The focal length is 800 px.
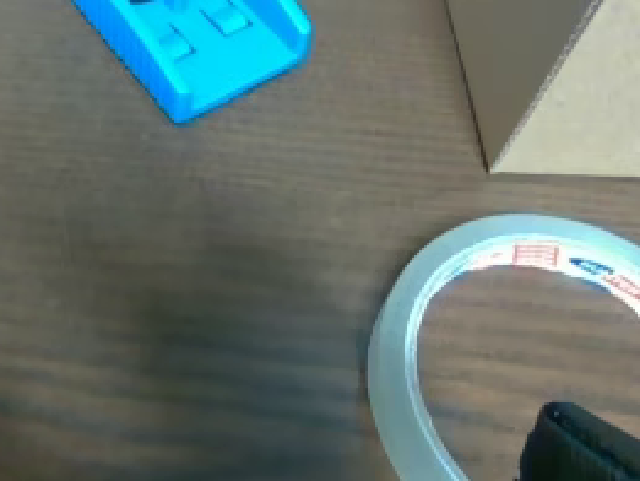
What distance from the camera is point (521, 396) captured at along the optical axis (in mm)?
221

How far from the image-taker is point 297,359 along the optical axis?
0.212 metres

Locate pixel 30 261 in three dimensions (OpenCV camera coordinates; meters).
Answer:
(-0.079, 0.006, 0.210)

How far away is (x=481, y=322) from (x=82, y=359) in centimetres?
10.6

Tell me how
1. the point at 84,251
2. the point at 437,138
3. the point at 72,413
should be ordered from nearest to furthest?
the point at 72,413, the point at 84,251, the point at 437,138

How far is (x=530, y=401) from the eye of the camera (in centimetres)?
22.0

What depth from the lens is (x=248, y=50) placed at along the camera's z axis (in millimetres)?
251

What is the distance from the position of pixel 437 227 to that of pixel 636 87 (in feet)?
0.204

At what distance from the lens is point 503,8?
0.788 ft

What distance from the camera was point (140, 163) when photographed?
23.2cm

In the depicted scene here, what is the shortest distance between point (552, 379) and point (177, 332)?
97mm

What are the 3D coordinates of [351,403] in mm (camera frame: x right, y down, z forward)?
(7, 40, 210)

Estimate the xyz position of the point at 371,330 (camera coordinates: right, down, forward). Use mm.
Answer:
(12, 23, 221)

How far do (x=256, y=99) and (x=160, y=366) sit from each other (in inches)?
3.67

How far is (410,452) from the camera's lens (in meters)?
0.199

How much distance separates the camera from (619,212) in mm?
256

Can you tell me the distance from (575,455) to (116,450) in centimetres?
12.6

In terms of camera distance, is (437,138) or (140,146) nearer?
(140,146)

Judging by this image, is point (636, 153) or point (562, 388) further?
point (636, 153)

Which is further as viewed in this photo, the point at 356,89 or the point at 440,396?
the point at 356,89

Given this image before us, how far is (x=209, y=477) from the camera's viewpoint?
0.193m

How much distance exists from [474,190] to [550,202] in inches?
0.87

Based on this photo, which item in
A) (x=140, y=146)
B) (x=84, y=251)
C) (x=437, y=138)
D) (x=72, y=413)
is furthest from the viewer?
(x=437, y=138)
